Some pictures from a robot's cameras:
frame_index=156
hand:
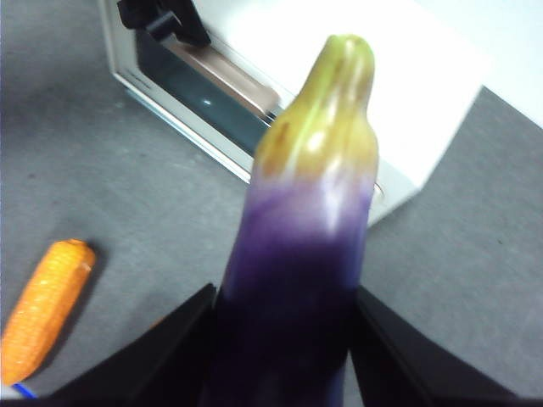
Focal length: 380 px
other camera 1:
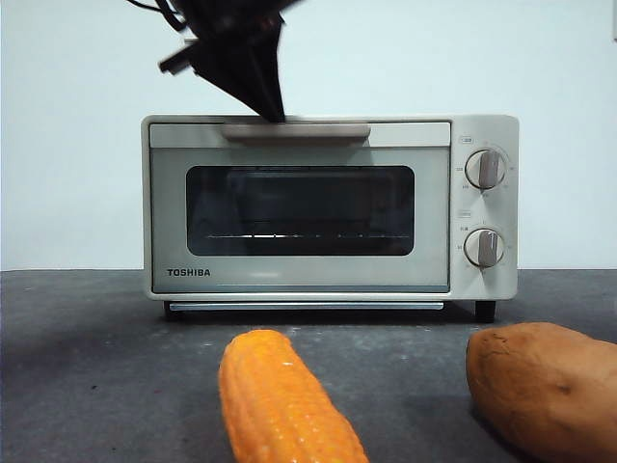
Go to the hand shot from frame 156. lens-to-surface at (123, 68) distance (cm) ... 46.1
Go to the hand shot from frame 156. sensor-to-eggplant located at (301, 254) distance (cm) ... 9.1
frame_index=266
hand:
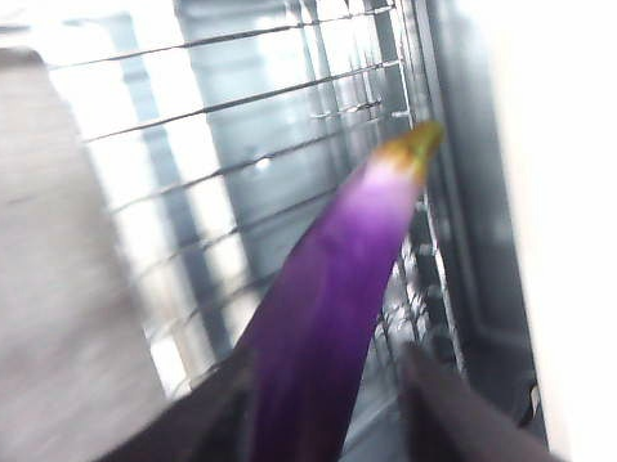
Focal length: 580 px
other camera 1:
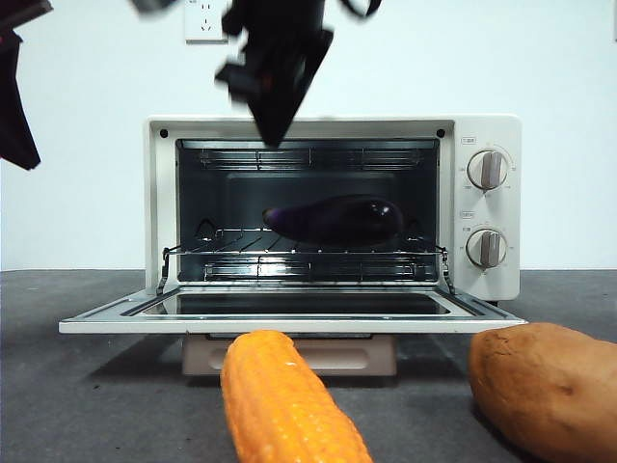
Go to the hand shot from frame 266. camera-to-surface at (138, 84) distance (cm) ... 26.7
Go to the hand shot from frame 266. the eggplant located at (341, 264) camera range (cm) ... 14.6
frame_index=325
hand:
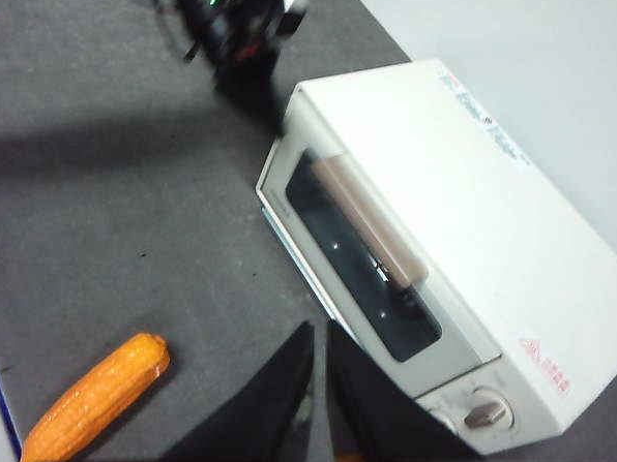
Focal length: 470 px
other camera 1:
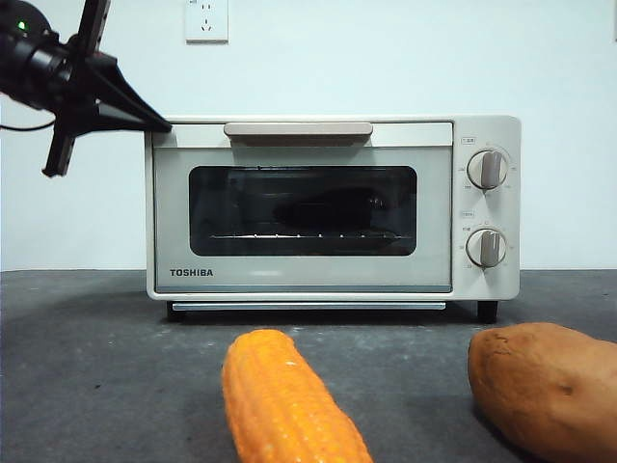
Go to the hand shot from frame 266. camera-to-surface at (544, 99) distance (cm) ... 14.0
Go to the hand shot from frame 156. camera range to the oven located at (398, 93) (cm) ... 34.9
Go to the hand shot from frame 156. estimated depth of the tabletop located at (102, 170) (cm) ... 45.8
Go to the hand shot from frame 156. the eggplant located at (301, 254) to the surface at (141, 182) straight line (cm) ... 41.3
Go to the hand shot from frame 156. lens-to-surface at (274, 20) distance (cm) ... 34.5
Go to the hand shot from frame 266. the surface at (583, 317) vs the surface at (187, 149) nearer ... surface at (583, 317)
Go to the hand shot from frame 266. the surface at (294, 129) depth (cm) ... 31.9
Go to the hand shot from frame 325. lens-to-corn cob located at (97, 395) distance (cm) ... 38.5
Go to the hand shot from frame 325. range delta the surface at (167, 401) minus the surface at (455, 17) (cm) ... -35.0
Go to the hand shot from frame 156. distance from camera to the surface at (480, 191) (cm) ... 60.1
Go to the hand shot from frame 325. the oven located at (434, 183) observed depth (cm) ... 41.7
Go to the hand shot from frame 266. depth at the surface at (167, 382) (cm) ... 28.7
